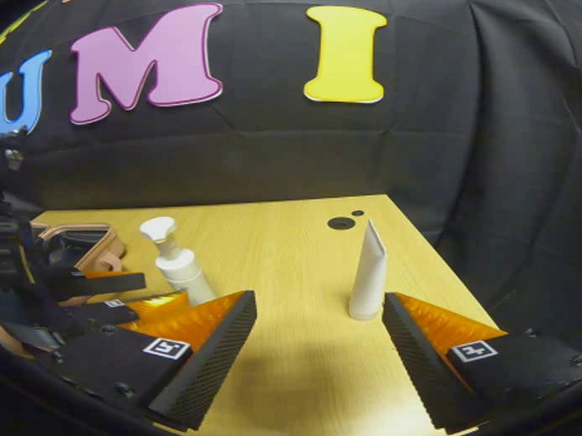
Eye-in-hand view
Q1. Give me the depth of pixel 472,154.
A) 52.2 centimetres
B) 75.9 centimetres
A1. A

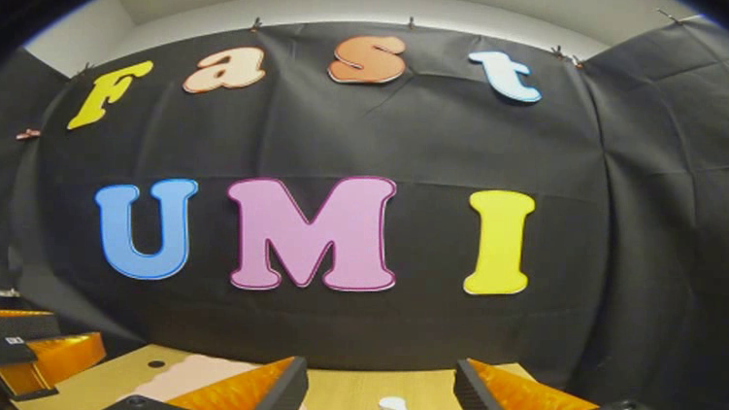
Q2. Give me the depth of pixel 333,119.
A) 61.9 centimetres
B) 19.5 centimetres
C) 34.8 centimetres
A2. A

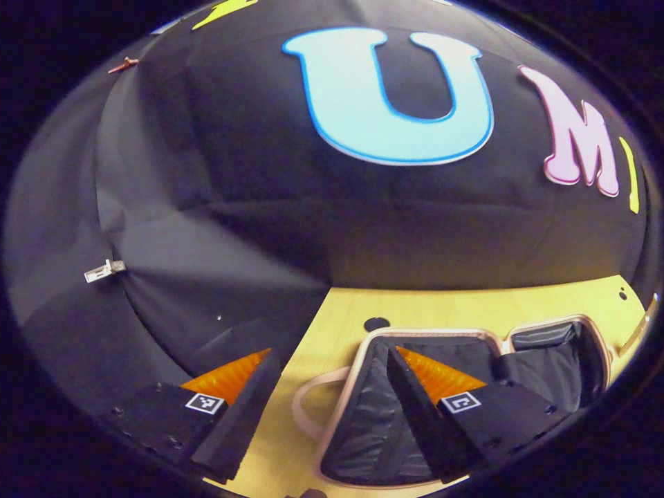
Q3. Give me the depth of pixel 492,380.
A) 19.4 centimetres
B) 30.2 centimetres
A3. A

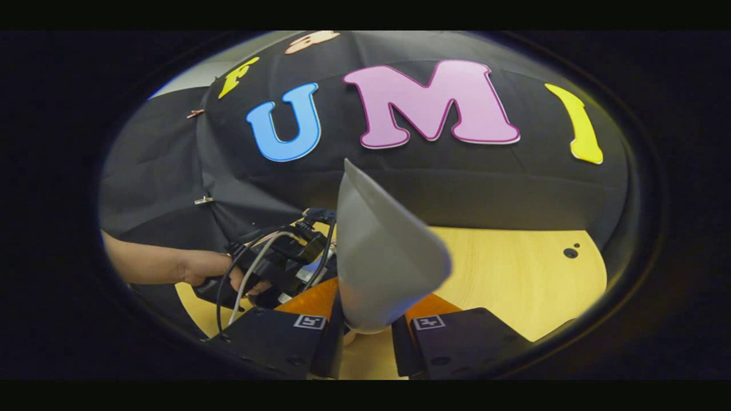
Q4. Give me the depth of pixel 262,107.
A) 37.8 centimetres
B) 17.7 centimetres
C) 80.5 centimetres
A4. A

